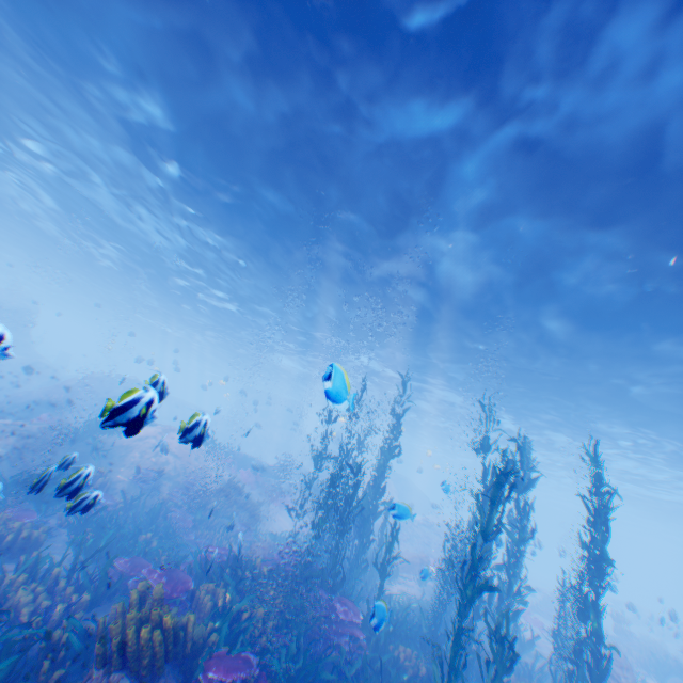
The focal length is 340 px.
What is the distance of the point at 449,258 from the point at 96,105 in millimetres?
13146

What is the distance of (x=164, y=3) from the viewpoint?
783cm

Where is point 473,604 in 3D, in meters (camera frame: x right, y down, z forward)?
(3.90, 7.78, 10.10)

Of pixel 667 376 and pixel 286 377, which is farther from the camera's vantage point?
pixel 286 377

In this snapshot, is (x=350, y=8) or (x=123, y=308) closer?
(x=350, y=8)

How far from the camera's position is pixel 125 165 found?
550 inches

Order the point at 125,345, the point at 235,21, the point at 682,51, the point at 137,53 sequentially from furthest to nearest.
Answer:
the point at 125,345
the point at 137,53
the point at 235,21
the point at 682,51

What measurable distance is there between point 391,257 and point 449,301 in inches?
139

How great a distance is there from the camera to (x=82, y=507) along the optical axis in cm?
510

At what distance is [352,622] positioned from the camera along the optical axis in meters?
8.43

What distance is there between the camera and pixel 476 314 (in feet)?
50.3

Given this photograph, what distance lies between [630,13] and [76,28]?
12.7 metres

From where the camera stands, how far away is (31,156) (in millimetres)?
15695

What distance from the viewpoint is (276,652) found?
7.16 metres

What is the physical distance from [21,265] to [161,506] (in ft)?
124

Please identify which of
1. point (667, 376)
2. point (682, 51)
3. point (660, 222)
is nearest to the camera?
point (682, 51)

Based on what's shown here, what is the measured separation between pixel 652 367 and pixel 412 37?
1584cm

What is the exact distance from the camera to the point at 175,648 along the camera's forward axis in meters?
5.44

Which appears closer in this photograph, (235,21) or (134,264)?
(235,21)

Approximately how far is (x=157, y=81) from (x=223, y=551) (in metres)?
13.6

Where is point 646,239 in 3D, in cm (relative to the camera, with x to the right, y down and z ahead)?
(820, -274, 920)

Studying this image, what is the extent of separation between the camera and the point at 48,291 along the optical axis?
4425 cm

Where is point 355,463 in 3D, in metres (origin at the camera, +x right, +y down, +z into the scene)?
(0.46, 3.86, 10.79)
